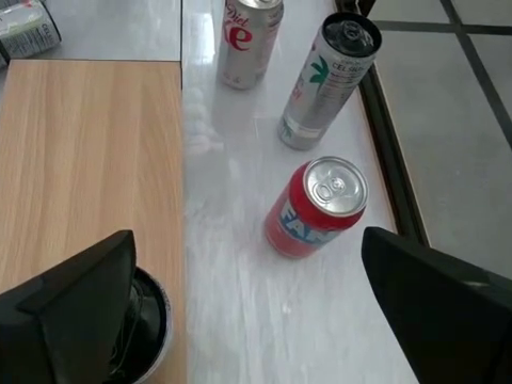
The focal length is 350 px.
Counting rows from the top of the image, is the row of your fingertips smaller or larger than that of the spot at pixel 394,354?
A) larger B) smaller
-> B) smaller
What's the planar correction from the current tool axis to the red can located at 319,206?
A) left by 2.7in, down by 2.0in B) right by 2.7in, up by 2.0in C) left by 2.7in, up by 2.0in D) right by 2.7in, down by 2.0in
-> D) right by 2.7in, down by 2.0in
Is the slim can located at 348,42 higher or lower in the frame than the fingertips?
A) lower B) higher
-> B) higher
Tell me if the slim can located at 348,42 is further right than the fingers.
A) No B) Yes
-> B) Yes
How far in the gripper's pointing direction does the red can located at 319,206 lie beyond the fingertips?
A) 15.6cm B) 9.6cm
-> A) 15.6cm
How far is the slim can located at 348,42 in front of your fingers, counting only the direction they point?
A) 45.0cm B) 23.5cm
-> B) 23.5cm
